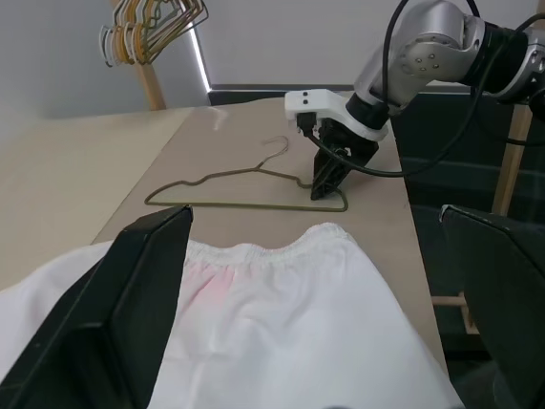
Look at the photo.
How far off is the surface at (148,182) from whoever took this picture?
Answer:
About 562 millimeters.
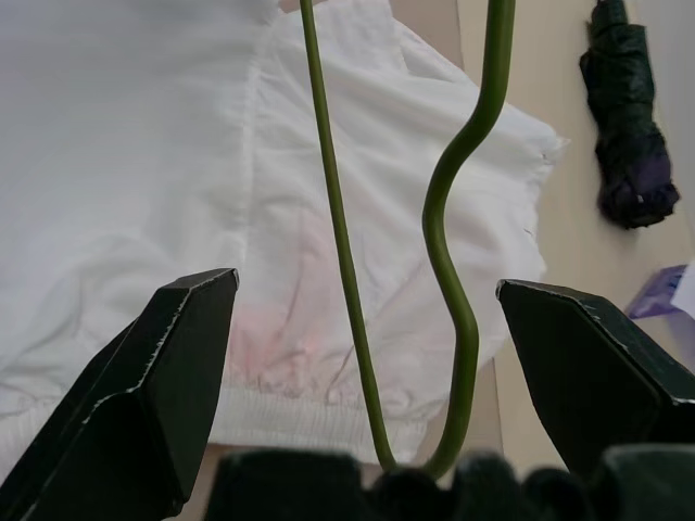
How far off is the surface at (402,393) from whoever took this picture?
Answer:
About 247 millimeters.
